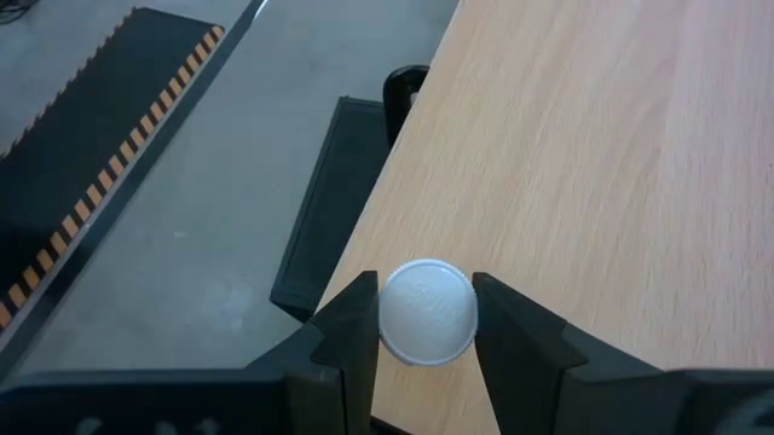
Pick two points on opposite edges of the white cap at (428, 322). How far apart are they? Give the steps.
Real span ≈ 2.6 cm
Edges: (428, 259), (428, 365)
Span in the image = 365 − 259 = 106 px
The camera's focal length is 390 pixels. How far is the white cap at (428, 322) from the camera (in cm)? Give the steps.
Distance = focal length × real span ÷ span in the image = 390 × 2.6 ÷ 106 = 9.6 cm
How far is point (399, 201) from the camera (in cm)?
18.2
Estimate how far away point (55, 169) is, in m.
1.462
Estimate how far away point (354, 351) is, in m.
0.068
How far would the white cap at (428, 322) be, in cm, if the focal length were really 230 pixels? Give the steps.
Distance = focal length × real span ÷ span in the image = 230 × 2.6 ÷ 106 = 5.6 cm
